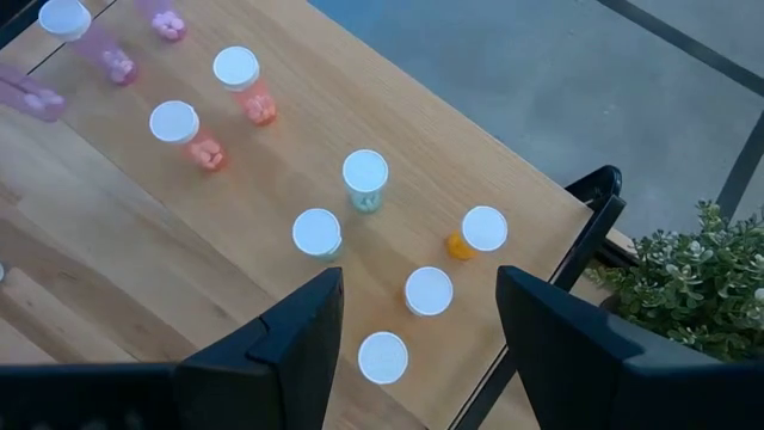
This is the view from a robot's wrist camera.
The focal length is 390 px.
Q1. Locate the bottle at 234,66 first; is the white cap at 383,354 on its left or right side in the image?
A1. right

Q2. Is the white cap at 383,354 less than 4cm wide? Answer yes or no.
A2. yes

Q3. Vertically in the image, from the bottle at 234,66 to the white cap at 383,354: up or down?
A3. down

